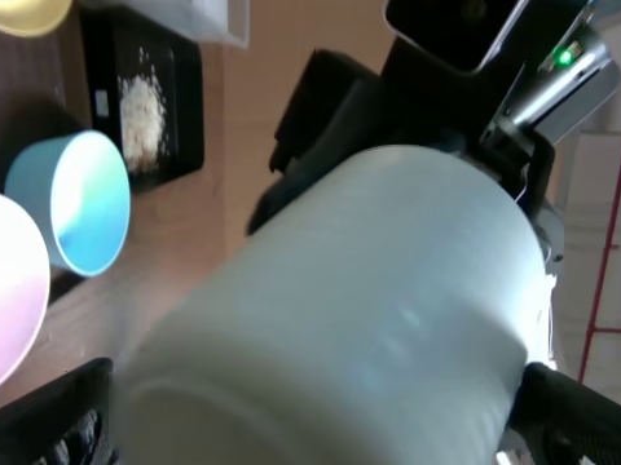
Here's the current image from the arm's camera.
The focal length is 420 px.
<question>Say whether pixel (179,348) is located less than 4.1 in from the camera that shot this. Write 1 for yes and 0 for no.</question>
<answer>1</answer>
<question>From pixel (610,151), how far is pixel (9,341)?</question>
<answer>124.6 in.</answer>
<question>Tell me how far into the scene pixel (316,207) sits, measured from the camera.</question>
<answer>3.5 in.</answer>
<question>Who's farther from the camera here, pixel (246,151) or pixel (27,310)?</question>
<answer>Pixel (246,151).</answer>
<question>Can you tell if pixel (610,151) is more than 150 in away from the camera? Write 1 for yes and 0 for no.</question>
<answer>0</answer>
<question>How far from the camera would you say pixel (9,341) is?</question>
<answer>10.8 in.</answer>
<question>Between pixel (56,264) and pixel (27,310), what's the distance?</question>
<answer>1.9 in.</answer>
